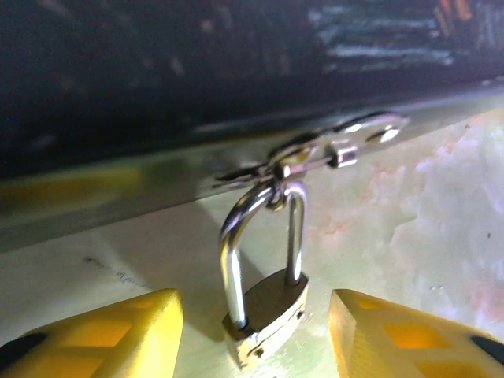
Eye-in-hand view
The gripper's vertical error to the brass padlock seen at (x=272, y=303), expressed in its own frame, is one millimetre down.
The horizontal offset in the image from the tool tip to the brass padlock seen at (x=272, y=303) is five millimetres to the right.
